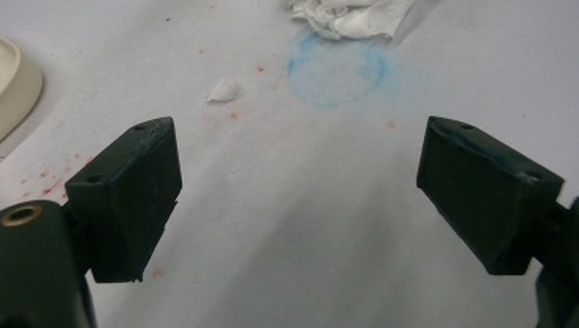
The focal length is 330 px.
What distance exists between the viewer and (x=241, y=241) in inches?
4.92

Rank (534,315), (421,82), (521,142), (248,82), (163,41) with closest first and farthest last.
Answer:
1. (534,315)
2. (521,142)
3. (421,82)
4. (248,82)
5. (163,41)

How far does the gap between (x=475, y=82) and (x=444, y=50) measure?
0.021 metres

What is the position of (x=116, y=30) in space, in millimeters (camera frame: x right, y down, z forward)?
(-114, -88, 209)

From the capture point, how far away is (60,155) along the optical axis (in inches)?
6.58

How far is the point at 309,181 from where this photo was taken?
0.428 ft

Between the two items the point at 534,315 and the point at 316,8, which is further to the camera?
the point at 316,8

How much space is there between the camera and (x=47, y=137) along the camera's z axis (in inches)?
6.93

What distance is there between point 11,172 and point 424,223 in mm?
203

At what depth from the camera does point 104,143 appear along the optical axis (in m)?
0.164

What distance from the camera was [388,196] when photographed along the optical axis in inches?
4.75

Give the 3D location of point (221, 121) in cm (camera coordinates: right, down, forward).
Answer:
(-3.2, -2.0, 15.4)

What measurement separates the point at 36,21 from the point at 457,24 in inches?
11.28

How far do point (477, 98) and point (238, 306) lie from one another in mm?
121

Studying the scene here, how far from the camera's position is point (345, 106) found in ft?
0.469

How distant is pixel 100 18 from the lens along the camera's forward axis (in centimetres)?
22.1

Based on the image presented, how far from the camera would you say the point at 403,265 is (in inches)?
4.30

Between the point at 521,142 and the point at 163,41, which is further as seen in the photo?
the point at 163,41

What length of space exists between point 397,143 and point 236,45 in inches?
4.02

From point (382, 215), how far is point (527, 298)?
0.047m

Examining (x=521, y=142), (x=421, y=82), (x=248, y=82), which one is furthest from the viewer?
(x=248, y=82)

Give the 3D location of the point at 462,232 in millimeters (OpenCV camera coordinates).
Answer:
(43, 17, 83)
